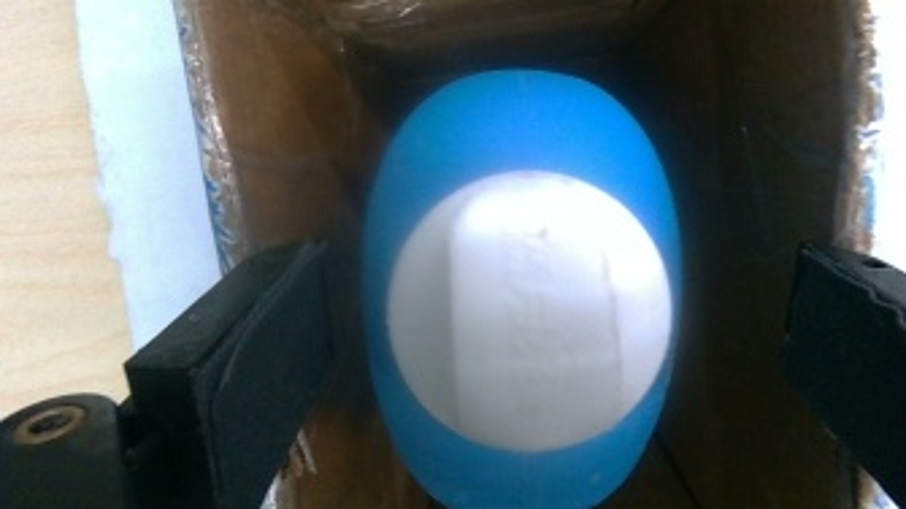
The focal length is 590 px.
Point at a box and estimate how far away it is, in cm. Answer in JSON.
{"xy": [690, 4], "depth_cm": 14.7}
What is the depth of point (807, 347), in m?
0.09
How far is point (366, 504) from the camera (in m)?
0.14
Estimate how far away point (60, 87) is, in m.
0.27
